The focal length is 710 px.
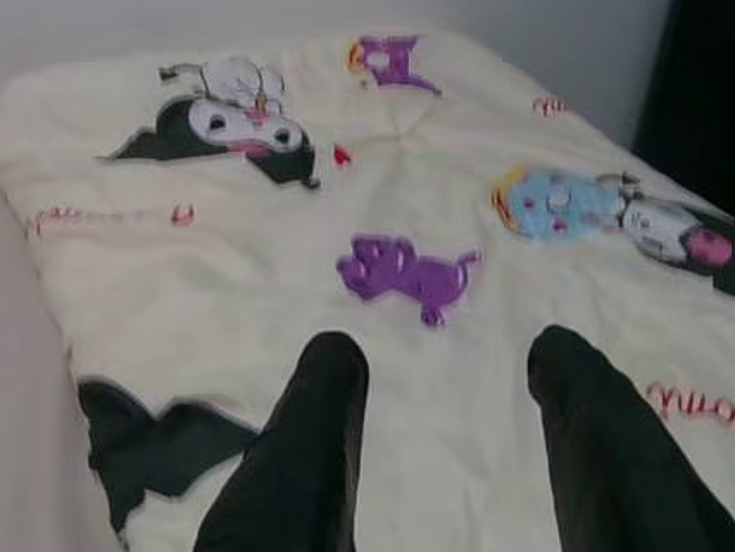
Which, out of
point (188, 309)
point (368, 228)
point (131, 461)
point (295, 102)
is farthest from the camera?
point (295, 102)

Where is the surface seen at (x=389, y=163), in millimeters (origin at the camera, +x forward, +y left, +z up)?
(695, -22, 112)

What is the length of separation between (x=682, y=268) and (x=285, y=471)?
1.941 feet

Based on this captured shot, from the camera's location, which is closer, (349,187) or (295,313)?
(295,313)

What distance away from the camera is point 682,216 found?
656 millimetres

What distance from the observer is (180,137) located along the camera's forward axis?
694 mm

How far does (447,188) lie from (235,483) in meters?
0.606

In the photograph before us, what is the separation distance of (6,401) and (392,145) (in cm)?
42.2

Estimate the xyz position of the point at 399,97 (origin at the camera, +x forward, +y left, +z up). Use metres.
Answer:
(0.802, -0.037, 0.206)

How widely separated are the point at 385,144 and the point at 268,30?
247 mm

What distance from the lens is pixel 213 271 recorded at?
1.754ft

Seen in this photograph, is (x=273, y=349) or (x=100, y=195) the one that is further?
(x=100, y=195)

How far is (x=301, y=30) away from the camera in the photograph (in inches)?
34.19

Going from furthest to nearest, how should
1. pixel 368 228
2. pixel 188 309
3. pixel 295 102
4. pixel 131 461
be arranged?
1. pixel 295 102
2. pixel 368 228
3. pixel 188 309
4. pixel 131 461

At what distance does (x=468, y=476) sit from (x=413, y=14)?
27.48 inches

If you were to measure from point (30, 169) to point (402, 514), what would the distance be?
47.9 cm

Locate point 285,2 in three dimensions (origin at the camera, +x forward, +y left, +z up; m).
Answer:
(0.844, 0.099, 0.331)

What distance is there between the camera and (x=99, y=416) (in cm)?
44.2

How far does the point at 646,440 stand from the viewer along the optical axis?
7.6 centimetres

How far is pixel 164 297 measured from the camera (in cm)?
50.8

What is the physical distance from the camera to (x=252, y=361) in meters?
0.468

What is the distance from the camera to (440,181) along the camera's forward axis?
67.5 cm

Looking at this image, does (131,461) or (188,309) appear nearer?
(131,461)
